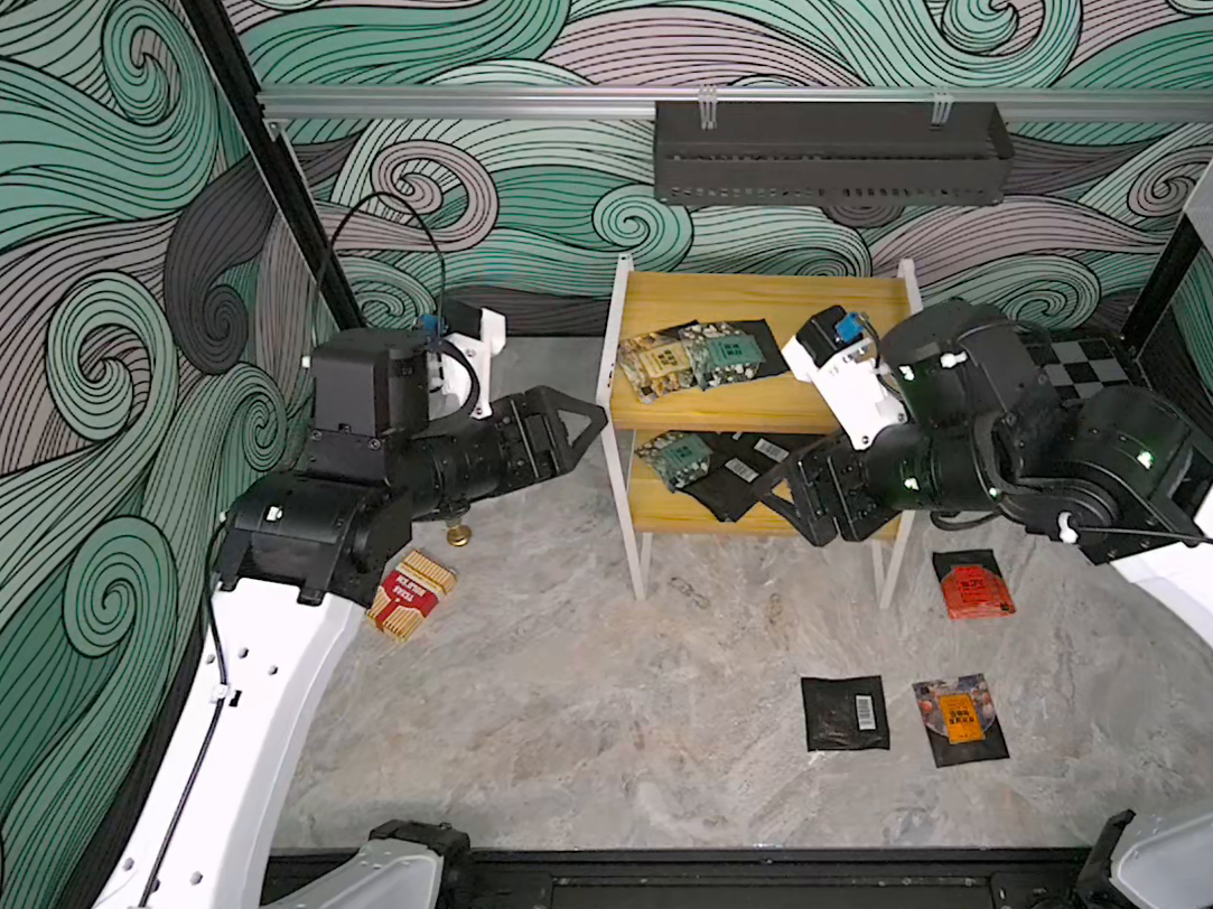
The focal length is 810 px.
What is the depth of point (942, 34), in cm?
92.8
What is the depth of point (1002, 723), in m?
0.865
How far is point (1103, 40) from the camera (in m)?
0.938
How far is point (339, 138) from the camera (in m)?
1.026
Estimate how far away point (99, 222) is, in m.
0.753
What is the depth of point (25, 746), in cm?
66.5
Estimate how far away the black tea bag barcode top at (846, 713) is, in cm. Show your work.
Actual span: about 9.0 cm
Edges: (805, 715), (888, 711)
Span in pixels = sqrt((888 - 805)^2 + (715 - 711)^2) = 83 px
Distance from the camera = focal length * actual span / span in pixels = 810 * 9.0 / 83 = 87.8 cm
